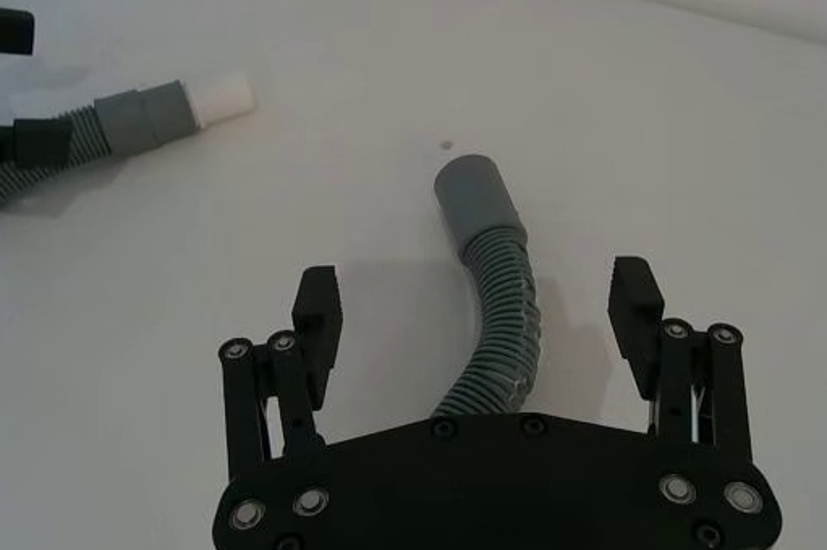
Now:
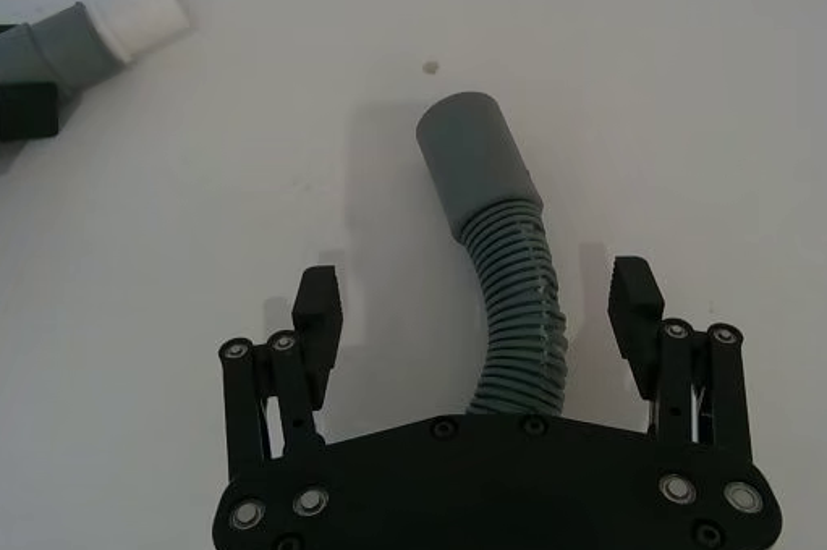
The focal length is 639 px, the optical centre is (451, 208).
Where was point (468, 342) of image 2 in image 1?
[458, 348]
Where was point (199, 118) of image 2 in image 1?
[258, 171]
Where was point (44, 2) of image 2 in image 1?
[142, 80]
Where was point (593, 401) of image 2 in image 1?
[553, 398]
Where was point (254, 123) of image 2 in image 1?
[301, 178]
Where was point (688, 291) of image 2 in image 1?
hidden
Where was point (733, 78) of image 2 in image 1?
[672, 172]
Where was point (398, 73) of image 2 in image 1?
[416, 151]
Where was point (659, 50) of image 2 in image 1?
[616, 149]
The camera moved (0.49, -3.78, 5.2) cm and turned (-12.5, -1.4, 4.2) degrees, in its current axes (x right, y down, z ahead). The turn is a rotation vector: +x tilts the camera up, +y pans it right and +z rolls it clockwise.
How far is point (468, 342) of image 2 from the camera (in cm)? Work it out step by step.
Same point in image 1: (458, 348)
Lens distortion: small
Without the rotation = (458, 348) rotated by (12.5, 1.4, -4.2) degrees = (478, 205)
Disparity in y = 205 - 342 = -137 px
Pixels from centre = 205 - 208 = -3 px
Depth = (focal length * move down - pixels from centre * move ahead) / disparity = (639 * (-3.78) - (-3) * 5.2) / (-137) = (-2415.42 - (-15.6)) / (-137) = -2399.82 / (-137) = 17.5 cm
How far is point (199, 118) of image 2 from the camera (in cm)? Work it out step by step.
Same point in image 1: (258, 171)
Lens distortion: small
Without the rotation = (258, 171) rotated by (12.5, 1.4, -4.2) degrees = (261, 42)
Disparity in y = 42 - 118 = -76 px
Pixels from centre = 42 - 208 = -166 px
Depth = (focal length * move down - pixels from centre * move ahead) / disparity = (639 * (-3.78) - (-166) * 5.2) / (-76) = (-2415.42 - (-863.2)) / (-76) = -1552.22 / (-76) = 20.4 cm
